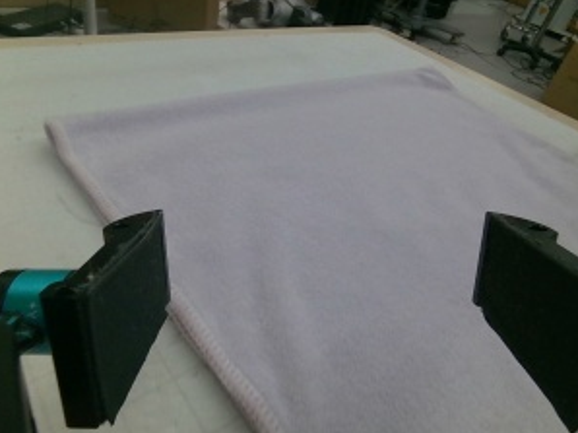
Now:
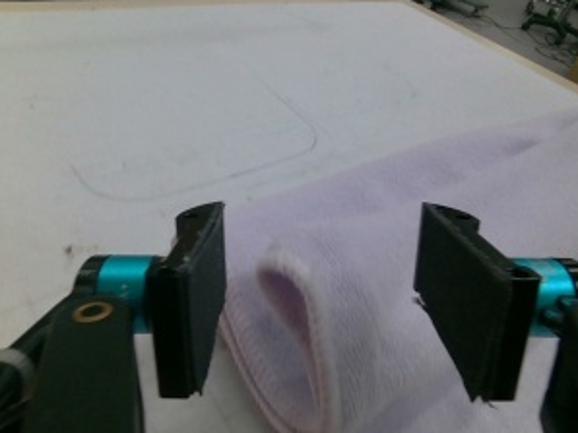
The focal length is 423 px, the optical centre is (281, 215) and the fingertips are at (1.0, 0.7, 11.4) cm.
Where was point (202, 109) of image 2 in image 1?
[185, 137]
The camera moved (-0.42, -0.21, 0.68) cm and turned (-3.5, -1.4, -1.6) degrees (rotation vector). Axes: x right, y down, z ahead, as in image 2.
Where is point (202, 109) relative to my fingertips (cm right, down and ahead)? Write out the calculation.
Same point in image 1: (185, 137)
Lens distortion: small
Without the rotation = (185, 137) rotated by (3.5, 1.4, 1.6) degrees = (197, 108)
Parallax in x = 197 - 202 = -5 px, too small to triangulate
Estimated depth ≈ 26.5 cm
Right of the camera = (x - centre x) * depth / focal length = (202 - 281) * 26.5 / 423 = -4.9 cm
Down from the camera = (y - centre y) * depth / focal length = (109 - 215) * 26.5 / 423 = -6.6 cm
Offset = (right, down, depth) - fingertips = (-4.9, -6.6, 26.5) - (1.0, 0.7, 11.4) = (-5.9, -7.3, 15.1) cm
Between the fingers? no
